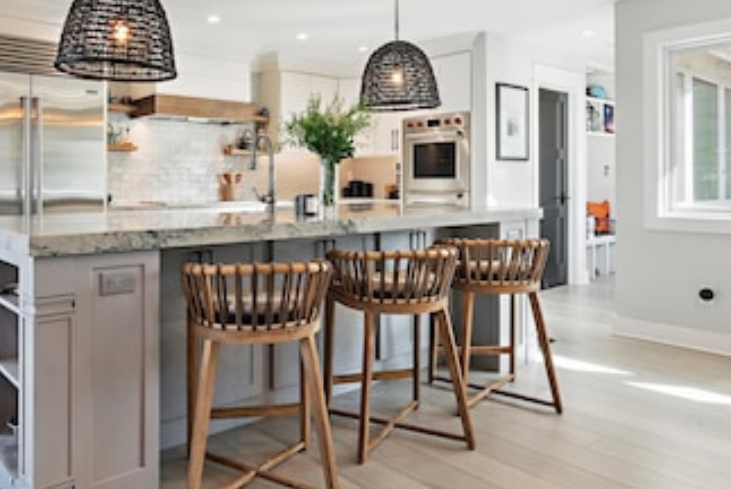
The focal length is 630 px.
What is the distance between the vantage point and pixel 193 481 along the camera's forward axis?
7.04 ft

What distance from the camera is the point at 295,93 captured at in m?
6.68

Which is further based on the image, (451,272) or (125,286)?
(451,272)

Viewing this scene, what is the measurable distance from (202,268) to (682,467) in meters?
2.07

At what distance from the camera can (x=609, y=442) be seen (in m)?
3.00

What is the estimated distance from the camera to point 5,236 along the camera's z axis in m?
2.05

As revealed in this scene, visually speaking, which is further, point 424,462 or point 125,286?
point 424,462

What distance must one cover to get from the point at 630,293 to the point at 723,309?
0.59 metres

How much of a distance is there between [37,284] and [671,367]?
3723mm

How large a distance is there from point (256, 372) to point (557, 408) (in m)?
1.49

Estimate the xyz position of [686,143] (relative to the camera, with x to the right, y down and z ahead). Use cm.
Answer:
(231, -76, 485)

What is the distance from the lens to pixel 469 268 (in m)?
3.23

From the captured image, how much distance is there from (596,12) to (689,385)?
296 cm

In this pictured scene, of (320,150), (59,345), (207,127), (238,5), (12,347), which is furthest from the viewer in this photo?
(207,127)

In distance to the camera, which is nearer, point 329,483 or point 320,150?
point 329,483

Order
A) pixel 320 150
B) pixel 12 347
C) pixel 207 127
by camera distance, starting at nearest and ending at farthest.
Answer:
1. pixel 12 347
2. pixel 320 150
3. pixel 207 127

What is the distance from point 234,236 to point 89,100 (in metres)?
2.96

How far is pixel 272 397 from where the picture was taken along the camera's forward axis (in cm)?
307

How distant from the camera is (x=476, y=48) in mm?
5935

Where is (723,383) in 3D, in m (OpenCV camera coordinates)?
(1.99, 0.76, 3.94)

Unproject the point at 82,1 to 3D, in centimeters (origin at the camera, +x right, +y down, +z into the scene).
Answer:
(-122, -105, 251)

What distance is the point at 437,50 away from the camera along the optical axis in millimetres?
6221

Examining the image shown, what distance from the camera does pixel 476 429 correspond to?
3.08m
